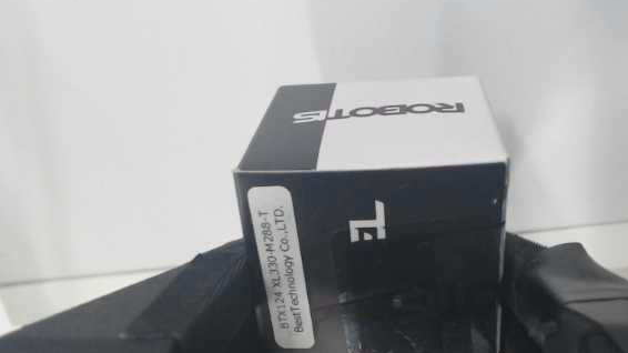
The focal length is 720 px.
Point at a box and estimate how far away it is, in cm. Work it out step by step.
Position in the image: (371, 182)
Edge pixels: (250, 260), (502, 248)
Span in the image = sqrt((502 - 250)^2 + (260 - 248)^2) = 252 px
Real span ≈ 4.4 cm
Distance = focal length * real span / span in the image = 720 * 4.4 / 252 = 12.6 cm
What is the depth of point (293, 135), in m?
0.134
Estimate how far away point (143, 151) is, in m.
0.208
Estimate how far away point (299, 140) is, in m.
0.132
